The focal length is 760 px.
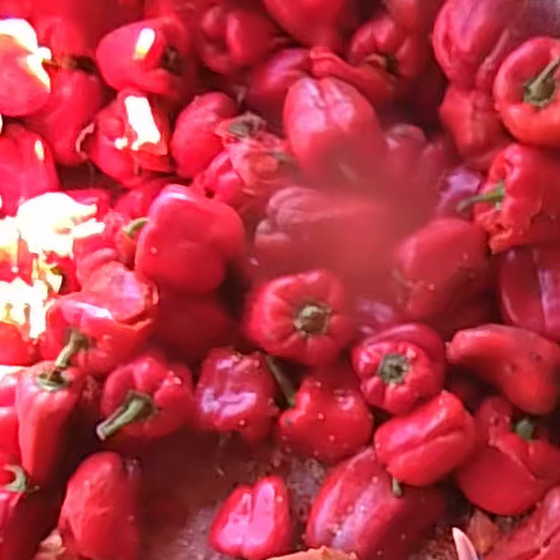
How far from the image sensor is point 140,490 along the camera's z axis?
2.478 feet

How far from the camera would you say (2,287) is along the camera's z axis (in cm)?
80.8

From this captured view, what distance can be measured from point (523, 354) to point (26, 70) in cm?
57.1

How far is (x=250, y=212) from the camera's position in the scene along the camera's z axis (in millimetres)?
802

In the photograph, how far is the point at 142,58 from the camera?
83.8 centimetres

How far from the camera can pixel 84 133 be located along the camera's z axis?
0.890 metres

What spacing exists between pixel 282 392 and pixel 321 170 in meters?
0.225

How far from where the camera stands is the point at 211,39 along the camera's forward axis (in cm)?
87.3

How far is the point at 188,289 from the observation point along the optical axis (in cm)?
73.9

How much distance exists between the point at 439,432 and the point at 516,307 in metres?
0.167

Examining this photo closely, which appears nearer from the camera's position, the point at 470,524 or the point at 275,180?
the point at 470,524

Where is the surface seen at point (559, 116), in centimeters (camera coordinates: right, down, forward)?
(25.5, -14.6, 71.0)

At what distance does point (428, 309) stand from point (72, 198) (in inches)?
16.26

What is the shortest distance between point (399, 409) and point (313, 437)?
88 mm

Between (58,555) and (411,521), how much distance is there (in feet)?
1.134

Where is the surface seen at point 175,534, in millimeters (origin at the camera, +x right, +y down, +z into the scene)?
(-108, 264, 766)

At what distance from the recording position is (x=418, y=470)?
0.696 m

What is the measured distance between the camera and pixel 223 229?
2.420 ft

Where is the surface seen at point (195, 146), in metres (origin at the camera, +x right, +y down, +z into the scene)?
(-0.091, -0.142, 0.856)
